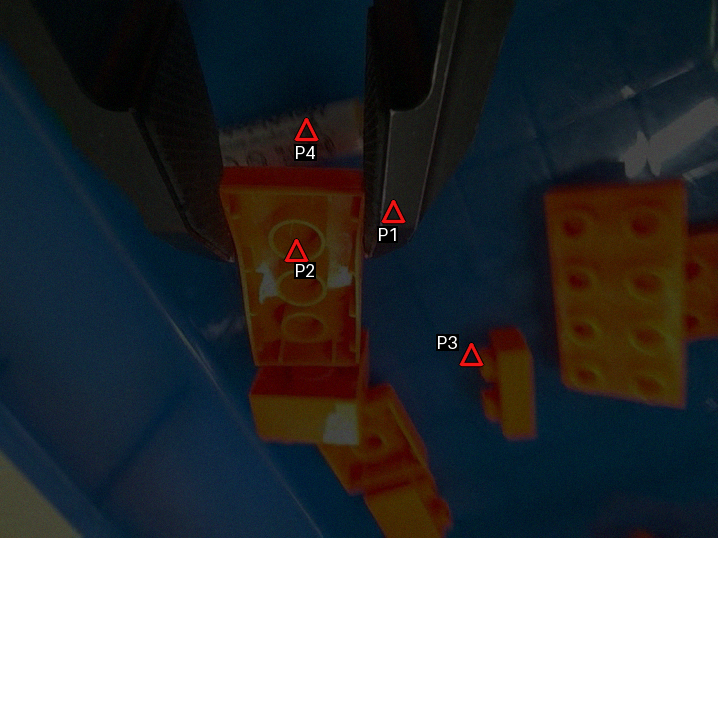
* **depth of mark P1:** 3.1 in.
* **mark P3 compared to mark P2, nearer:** Mark P2.
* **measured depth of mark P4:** 4.4 in.
